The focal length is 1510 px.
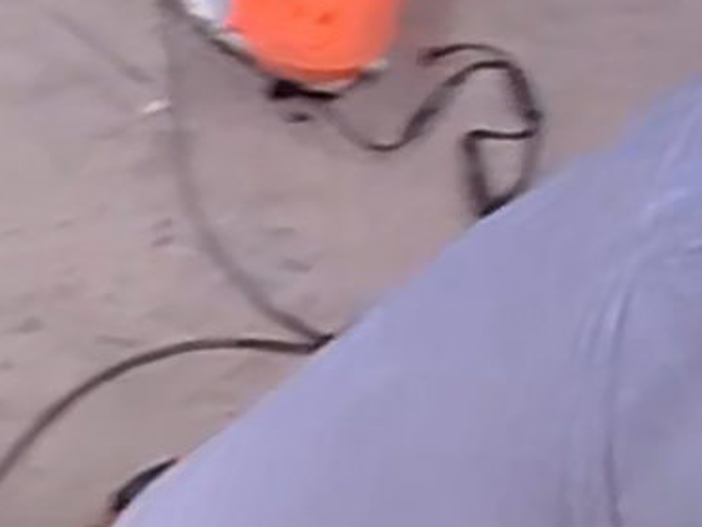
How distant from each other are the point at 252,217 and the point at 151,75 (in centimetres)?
13.6

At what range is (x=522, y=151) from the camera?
3.187ft

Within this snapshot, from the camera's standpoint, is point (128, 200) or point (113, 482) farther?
point (128, 200)

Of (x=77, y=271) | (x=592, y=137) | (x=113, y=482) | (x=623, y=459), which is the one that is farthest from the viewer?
(x=592, y=137)

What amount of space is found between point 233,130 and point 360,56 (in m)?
0.099

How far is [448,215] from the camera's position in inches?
36.81

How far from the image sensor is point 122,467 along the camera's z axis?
0.808 m

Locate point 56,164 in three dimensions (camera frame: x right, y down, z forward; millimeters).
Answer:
(-183, -61, 928)

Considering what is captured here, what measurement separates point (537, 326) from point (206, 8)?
0.759 meters

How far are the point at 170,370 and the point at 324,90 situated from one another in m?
0.231

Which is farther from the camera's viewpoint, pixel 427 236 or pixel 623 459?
pixel 427 236

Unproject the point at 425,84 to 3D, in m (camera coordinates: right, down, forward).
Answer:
(0.049, -0.118, 0.991)

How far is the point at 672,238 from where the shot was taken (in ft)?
0.860

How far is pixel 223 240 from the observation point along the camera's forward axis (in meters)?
0.913

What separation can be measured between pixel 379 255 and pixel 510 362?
62.1cm

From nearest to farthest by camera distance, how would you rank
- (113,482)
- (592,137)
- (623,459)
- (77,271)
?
(623,459), (113,482), (77,271), (592,137)

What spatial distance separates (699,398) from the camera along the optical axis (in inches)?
10.14

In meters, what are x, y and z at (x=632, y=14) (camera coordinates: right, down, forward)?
(0.204, -0.181, 1.087)

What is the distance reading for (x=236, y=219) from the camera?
36.14 inches

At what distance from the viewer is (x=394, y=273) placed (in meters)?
0.907

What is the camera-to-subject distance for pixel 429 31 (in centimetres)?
102.2

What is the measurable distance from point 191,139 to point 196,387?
182 millimetres

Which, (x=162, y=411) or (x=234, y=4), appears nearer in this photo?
(x=162, y=411)
